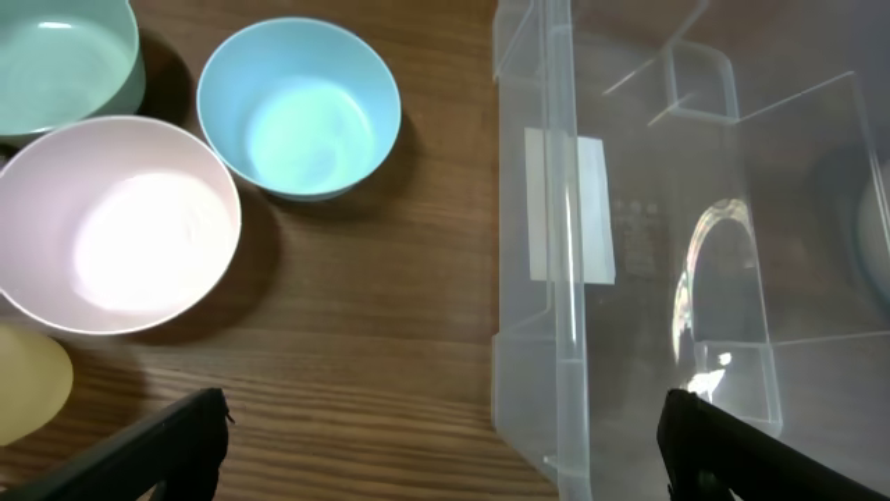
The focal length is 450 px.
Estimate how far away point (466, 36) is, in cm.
37.0
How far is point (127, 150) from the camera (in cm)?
26.1
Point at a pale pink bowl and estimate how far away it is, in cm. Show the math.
Pixel: (113, 221)
Endpoints: (120, 116), (120, 333)
Apparent span = 333 - 116 = 217 px
Real span ~ 11.9 cm
Depth = focal length * real span / apparent span = 450 * 11.9 / 217 = 24.7 cm
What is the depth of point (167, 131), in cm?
25.2
